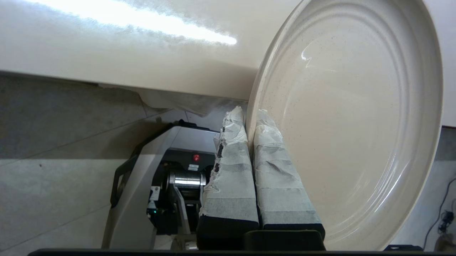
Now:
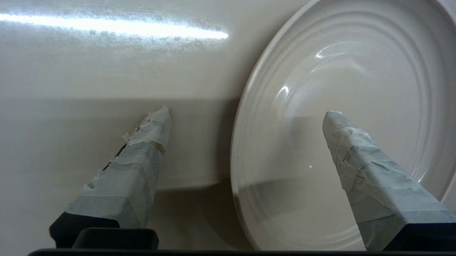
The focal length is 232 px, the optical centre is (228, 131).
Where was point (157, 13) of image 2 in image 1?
out of view
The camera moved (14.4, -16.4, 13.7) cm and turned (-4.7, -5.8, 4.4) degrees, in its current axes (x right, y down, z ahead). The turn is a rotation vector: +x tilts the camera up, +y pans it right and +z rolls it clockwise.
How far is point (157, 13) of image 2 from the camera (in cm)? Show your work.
Match in image 1: out of view, so can't triangulate
Depth by eye ≈ 11.7 cm
